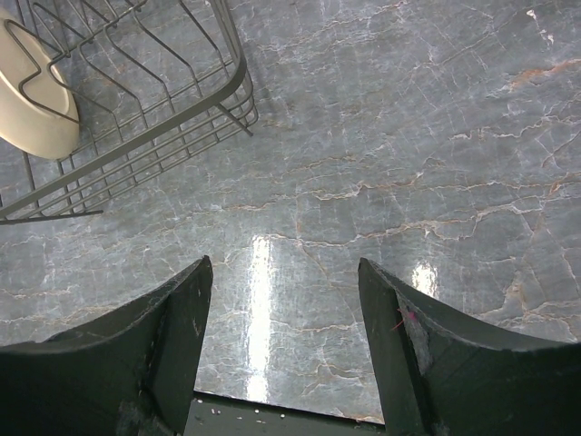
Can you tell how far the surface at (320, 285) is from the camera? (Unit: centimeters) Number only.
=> 29
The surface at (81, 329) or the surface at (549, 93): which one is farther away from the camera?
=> surface at (549, 93)
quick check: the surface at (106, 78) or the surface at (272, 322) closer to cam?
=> surface at (272, 322)
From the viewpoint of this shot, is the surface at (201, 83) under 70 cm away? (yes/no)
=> Yes.
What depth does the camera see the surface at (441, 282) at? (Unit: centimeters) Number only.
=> 27
